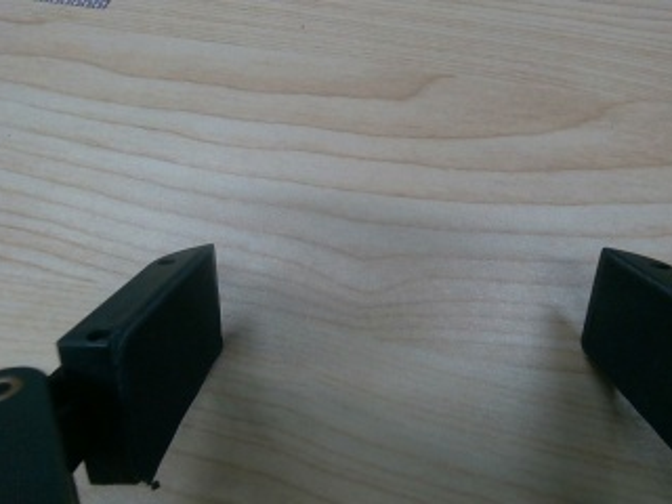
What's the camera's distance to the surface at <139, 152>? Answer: 16.6 cm
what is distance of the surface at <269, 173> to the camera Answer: 16.1 cm
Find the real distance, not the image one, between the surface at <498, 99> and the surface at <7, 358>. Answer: 18.6 cm
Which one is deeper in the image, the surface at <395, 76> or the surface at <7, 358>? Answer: the surface at <395, 76>
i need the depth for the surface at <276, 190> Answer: 15.8 cm
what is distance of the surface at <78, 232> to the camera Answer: 15.6 cm
